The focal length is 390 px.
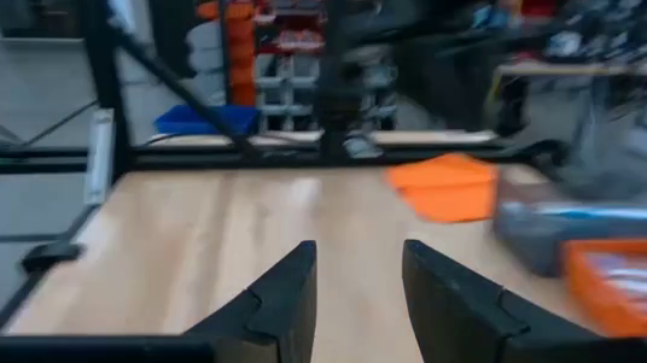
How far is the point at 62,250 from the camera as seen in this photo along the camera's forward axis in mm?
451

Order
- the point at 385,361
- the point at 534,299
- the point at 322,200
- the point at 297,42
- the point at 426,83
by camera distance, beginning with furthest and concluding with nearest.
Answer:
the point at 297,42 → the point at 322,200 → the point at 534,299 → the point at 385,361 → the point at 426,83

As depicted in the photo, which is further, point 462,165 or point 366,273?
point 462,165

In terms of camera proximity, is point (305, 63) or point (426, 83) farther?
point (305, 63)

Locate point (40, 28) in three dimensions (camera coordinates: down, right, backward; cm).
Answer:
(-197.2, -364.4, -498.4)

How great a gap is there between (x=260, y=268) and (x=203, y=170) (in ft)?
0.968

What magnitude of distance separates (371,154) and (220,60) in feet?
7.086

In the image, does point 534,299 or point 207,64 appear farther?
point 207,64

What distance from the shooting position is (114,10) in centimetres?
56.4

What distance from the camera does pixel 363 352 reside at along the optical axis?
0.348 metres

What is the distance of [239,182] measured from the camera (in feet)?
2.111

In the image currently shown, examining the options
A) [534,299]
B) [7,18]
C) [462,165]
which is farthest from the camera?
[7,18]

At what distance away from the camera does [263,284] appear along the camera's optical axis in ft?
0.250

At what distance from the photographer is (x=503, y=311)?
0.065 metres

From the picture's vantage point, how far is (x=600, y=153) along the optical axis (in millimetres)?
3043

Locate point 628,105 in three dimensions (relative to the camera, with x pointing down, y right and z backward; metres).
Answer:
(-0.600, 2.409, -3.088)

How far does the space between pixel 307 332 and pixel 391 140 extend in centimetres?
76.9

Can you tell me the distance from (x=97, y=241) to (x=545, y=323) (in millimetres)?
530

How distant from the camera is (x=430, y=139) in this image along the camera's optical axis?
2.718ft

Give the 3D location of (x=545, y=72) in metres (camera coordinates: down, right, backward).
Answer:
(-0.642, 1.310, -2.317)

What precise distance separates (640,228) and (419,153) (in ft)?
1.216

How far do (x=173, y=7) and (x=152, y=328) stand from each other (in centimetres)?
451.1

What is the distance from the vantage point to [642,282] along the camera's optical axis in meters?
0.378
